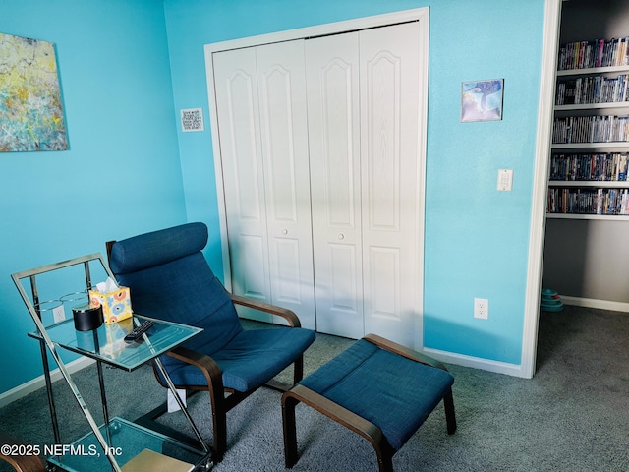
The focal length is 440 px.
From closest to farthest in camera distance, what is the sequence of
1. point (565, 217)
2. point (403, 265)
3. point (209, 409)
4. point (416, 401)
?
point (416, 401)
point (209, 409)
point (403, 265)
point (565, 217)

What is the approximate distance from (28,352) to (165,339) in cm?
138

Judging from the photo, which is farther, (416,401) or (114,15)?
(114,15)

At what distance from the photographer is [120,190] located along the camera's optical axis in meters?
2.94

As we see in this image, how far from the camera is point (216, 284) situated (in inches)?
101

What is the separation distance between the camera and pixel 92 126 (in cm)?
276

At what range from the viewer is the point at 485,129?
2328 mm

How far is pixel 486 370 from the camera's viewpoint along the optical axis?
2.58 m

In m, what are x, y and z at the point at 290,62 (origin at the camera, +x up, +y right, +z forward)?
(1.11, -0.15, 2.81)

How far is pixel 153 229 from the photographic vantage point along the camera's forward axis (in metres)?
3.21

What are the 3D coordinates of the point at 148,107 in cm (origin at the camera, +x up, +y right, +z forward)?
(91, -118, 312)

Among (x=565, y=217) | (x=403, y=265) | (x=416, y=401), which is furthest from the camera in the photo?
(x=565, y=217)

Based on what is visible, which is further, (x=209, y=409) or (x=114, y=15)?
(x=114, y=15)

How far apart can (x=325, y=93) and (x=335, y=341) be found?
1.65 meters

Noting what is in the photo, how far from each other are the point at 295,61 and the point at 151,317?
178 centimetres

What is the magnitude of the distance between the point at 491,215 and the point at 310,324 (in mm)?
1482

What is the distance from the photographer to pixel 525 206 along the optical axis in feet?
7.59

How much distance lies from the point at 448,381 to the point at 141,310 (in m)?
1.47

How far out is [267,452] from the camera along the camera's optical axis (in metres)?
1.96

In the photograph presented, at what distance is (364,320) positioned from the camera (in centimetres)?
295

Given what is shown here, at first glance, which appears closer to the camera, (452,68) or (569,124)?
(452,68)

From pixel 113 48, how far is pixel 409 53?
6.18 feet

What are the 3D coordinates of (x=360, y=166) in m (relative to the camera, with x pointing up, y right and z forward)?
(0.43, 0.29, 2.74)
